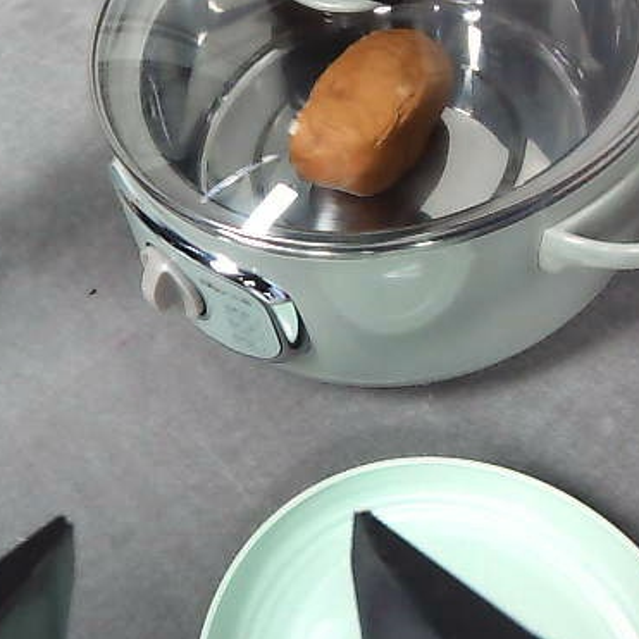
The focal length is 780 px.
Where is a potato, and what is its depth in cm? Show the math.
Location: (372, 111)
Opposite edges: (330, 187), (418, 31)
Apparent size = sqrt((418 - 330)^2 + (187 - 31)^2) = 179 px
Real size: about 8.5 cm
Depth = focal length * real size / apparent size = 780 * 8.5 / 179 = 37.0 cm
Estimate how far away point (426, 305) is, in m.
0.297
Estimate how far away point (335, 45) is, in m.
0.430
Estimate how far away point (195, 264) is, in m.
0.319
